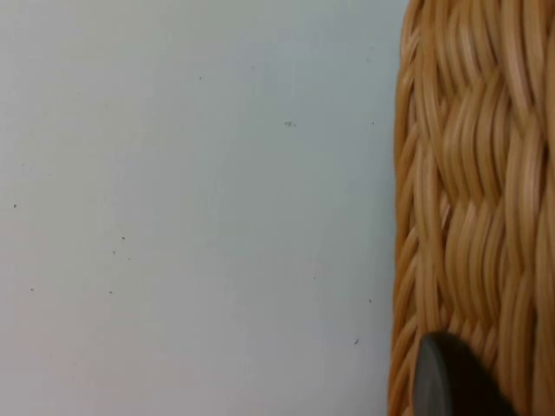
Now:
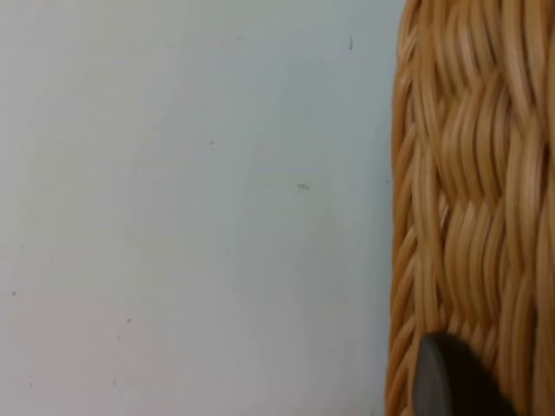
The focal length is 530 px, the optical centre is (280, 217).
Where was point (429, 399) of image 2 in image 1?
on the gripper
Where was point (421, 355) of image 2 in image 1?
on the gripper
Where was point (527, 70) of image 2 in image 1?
moved
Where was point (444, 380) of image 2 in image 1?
on the gripper
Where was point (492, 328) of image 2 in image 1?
on the gripper
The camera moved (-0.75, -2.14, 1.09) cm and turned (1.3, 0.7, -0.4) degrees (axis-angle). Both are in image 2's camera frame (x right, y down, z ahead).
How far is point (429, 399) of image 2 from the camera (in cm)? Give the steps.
Match in image 1: it moves with the camera, so can't triangulate
Estimated depth ≈ 10.7 cm
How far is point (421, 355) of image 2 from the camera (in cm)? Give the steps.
Match in image 1: it moves with the camera, so can't triangulate
Estimated depth ≈ 11.6 cm
